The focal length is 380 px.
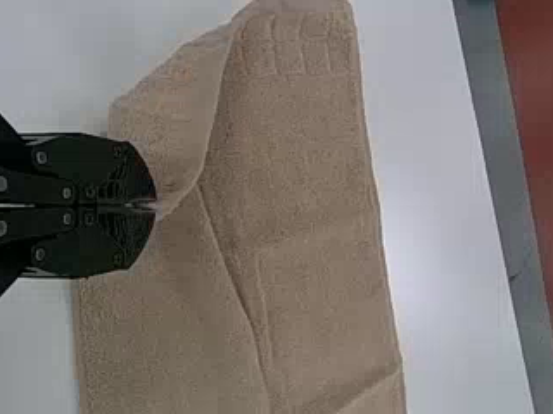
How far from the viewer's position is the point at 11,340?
0.822 feet

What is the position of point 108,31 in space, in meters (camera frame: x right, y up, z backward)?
(-0.122, 0.127, -0.270)

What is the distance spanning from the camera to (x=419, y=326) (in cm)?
46.4

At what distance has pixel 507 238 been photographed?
1.996 m

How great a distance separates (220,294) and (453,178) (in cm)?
33.0

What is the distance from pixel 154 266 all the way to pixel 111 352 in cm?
7.1

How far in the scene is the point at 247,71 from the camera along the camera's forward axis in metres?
0.320

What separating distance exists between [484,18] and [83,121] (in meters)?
2.050

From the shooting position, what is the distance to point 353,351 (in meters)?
0.408

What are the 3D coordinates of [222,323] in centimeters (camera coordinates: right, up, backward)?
(-4.7, -10.0, -32.3)

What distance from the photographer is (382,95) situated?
1.319 feet

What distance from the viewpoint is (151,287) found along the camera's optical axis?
11.40 inches

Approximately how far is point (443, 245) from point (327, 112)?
24.2 cm

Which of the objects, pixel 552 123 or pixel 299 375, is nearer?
pixel 299 375

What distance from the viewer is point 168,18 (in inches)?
11.36

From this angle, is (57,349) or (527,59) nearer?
(57,349)

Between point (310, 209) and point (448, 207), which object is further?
point (448, 207)
